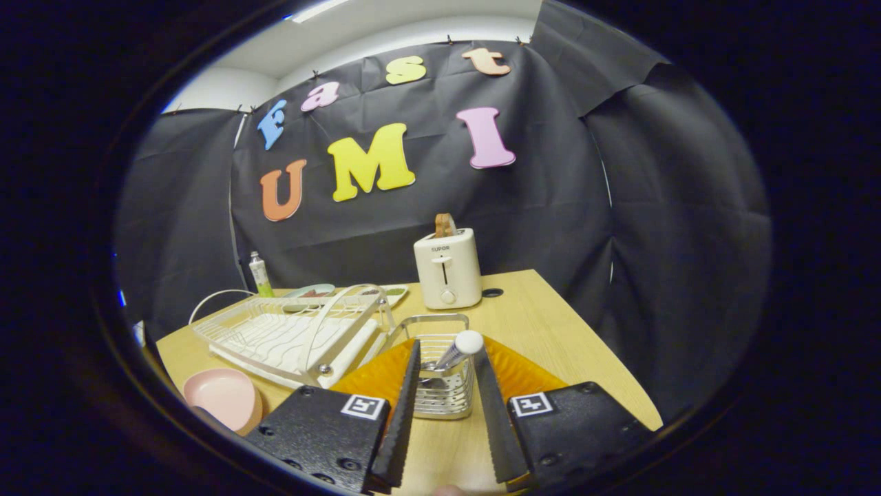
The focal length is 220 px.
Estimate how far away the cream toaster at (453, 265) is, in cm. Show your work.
Real size ≈ 12.1 cm
Edges: (417, 272), (478, 262)
Size in the image = √((478 - 417)² + (272 - 262)²) = 62 px
Distance from the camera = focal length × real size / size in the image = 220 × 12.1 / 62 = 42.9 cm
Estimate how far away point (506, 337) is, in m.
0.302
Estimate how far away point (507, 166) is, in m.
0.691
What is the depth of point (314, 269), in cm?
80.7
